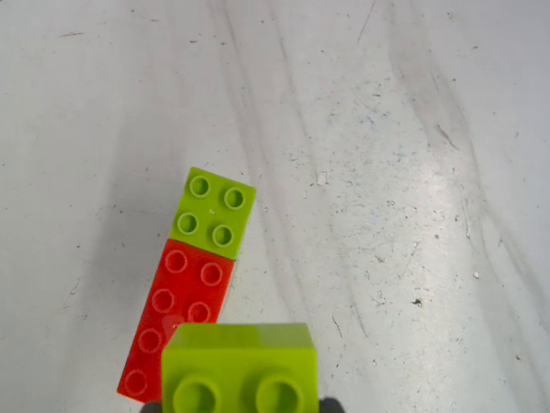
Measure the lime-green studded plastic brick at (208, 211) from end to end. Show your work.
True span ~ 3.2 cm
Opposite edges: (179, 202), (246, 224)
Apparent span = sqrt((246 - 179)**2 + (224 - 202)**2) = 71 px
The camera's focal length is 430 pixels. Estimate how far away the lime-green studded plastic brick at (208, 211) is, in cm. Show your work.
Distance from the camera = focal length * true span / apparent span = 430 * 3.2 / 71 = 19.4 cm
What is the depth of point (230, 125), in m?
0.292
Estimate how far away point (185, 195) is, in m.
0.194
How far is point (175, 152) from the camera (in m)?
0.288
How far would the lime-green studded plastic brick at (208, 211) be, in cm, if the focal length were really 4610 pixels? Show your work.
Distance from the camera = focal length * true span / apparent span = 4610 * 3.2 / 71 = 207.8 cm
